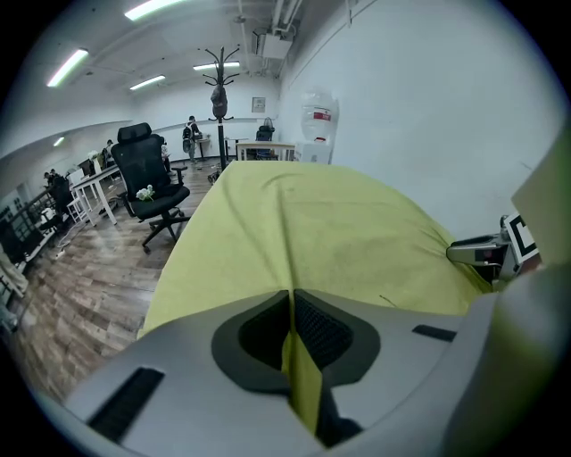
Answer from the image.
tablecloth (x, y): x=340, y=233
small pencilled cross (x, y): no small pencilled cross in this image
